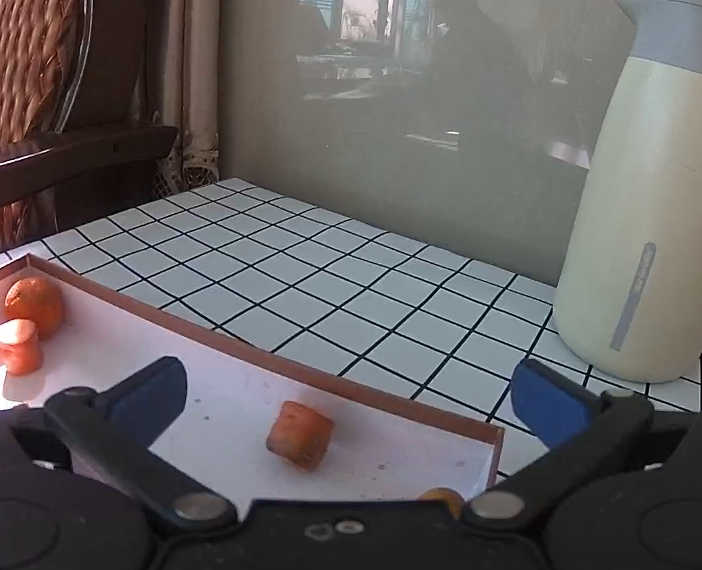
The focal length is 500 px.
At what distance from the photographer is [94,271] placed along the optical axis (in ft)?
1.30

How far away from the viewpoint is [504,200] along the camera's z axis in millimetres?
475

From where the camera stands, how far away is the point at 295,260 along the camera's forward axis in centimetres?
45.1

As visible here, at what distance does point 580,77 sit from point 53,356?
0.47 meters

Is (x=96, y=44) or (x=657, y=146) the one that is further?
(x=96, y=44)

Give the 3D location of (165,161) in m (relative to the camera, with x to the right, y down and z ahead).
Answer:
(-0.260, -0.170, 0.657)

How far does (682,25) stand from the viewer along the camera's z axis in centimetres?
22.8

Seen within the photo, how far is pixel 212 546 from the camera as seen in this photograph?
2.03 inches

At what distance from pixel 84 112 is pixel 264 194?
0.25m

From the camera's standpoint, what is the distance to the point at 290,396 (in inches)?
9.96

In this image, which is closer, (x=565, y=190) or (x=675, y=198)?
(x=675, y=198)

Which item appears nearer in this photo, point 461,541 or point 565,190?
point 461,541

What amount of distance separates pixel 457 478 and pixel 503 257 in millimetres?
308

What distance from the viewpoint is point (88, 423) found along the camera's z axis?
0.244 ft

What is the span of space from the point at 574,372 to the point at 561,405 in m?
0.26

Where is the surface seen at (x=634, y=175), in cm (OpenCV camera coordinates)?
(18.1, -6.7, 27.8)

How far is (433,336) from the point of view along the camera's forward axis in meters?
0.36

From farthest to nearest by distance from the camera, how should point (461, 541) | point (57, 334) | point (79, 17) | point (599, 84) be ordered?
1. point (79, 17)
2. point (599, 84)
3. point (57, 334)
4. point (461, 541)

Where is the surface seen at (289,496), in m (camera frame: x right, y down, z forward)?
(-0.029, 0.103, 0.227)

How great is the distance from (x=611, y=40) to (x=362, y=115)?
0.918 feet

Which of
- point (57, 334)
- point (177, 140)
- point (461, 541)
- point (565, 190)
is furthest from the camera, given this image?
point (177, 140)

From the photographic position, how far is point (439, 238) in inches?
20.89

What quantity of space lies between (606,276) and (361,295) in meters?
0.19
